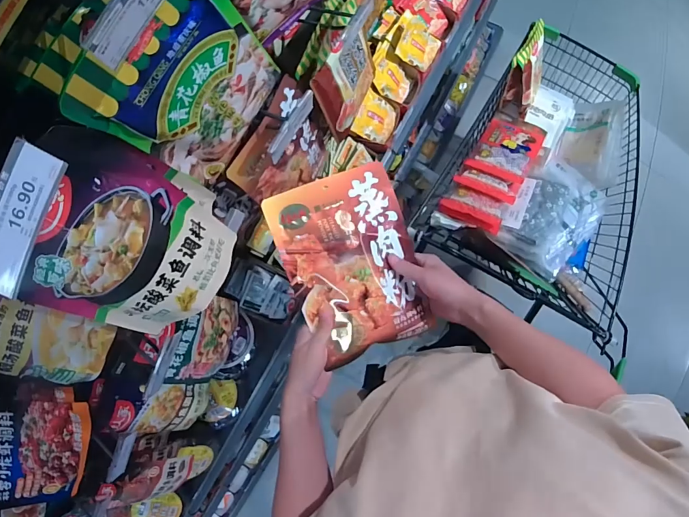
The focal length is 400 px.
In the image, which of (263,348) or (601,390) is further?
(263,348)

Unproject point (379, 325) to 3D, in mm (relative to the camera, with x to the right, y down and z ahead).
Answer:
(52, 98, 578)

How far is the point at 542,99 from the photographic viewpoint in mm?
1046

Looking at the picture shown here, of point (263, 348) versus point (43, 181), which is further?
point (263, 348)

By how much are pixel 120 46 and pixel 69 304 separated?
27.0 centimetres

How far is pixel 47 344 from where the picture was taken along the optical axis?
38.7 cm

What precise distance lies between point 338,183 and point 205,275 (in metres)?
0.236

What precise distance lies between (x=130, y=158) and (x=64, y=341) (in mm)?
266

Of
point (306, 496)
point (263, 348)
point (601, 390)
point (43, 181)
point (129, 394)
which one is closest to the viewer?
point (43, 181)

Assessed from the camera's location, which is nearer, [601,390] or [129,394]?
[601,390]

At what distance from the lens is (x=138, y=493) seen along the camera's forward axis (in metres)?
0.615

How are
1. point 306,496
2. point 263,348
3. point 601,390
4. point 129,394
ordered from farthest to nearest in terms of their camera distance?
point 263,348
point 129,394
point 306,496
point 601,390

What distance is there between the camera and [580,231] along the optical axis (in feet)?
2.919

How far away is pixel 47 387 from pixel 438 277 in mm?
588

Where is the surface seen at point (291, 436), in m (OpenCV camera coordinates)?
(-0.070, 0.245, 0.513)

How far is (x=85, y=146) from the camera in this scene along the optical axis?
0.895 ft

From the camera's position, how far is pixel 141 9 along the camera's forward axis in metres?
0.211

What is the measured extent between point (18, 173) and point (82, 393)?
516 mm

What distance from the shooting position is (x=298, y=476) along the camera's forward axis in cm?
49.0

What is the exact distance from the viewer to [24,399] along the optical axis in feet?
1.256

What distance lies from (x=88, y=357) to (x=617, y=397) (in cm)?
66.1

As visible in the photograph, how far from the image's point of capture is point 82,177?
286mm

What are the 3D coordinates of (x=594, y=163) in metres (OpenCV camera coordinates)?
(0.674, -0.249, 0.901)
